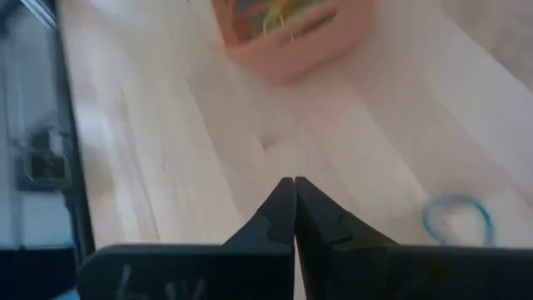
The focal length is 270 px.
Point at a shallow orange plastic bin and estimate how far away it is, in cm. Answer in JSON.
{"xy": [331, 25], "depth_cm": 19.9}
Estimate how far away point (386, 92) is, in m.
0.222
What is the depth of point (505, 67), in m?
0.193
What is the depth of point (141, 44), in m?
0.370
